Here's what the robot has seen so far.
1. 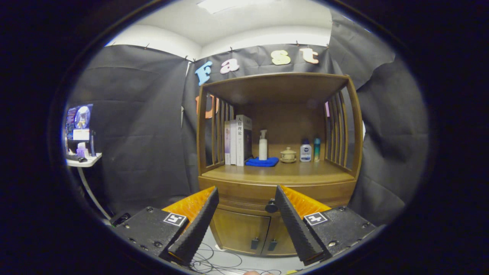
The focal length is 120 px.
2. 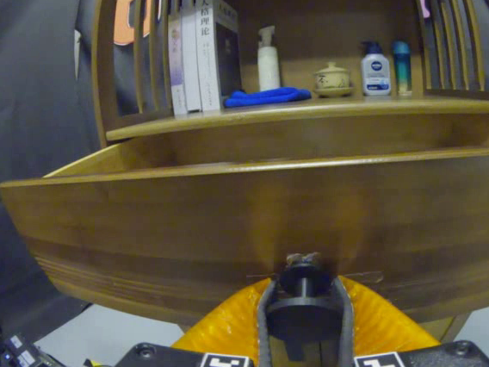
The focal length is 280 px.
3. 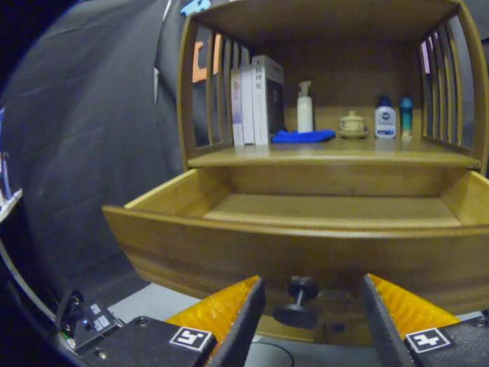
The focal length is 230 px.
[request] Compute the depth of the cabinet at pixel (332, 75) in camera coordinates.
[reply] In camera coordinates, the cabinet at pixel (332, 75) has a depth of 568mm.
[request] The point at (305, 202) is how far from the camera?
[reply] From the viewpoint of this photo, the point at (305, 202) is 435mm away.
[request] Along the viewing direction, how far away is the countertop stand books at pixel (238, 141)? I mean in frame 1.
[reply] From where the picture was taken, the countertop stand books at pixel (238, 141) is about 569mm away.
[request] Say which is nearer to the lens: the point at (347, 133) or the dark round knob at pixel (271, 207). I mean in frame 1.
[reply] In the comparison between the point at (347, 133) and the dark round knob at pixel (271, 207), the closer to the camera is the dark round knob at pixel (271, 207).
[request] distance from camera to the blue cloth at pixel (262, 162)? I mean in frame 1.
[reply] The blue cloth at pixel (262, 162) sits 551mm from the camera.
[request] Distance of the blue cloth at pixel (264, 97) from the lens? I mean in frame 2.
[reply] The blue cloth at pixel (264, 97) appears at a camera distance of 466mm.
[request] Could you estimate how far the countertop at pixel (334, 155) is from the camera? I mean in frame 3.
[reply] Relative to the camera, the countertop at pixel (334, 155) sits at a depth of 322mm.
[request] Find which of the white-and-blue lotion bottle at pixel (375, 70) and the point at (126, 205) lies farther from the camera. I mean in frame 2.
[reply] Depth comparison of the white-and-blue lotion bottle at pixel (375, 70) and the point at (126, 205): the farther is the white-and-blue lotion bottle at pixel (375, 70).
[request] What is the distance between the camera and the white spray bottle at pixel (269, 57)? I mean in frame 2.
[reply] The white spray bottle at pixel (269, 57) is at a depth of 517mm.
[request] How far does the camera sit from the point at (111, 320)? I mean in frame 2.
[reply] In camera coordinates, the point at (111, 320) has a depth of 584mm.
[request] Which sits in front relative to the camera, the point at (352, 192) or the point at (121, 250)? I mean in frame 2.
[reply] Comparing how far the point at (352, 192) and the point at (121, 250) are from the camera, the nearer is the point at (352, 192).
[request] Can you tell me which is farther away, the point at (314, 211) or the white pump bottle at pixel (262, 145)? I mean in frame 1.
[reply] Looking at the point at (314, 211) and the white pump bottle at pixel (262, 145), the one further back is the white pump bottle at pixel (262, 145).
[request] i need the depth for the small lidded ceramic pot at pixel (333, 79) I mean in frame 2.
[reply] The z-distance from the camera to the small lidded ceramic pot at pixel (333, 79) is 482mm.
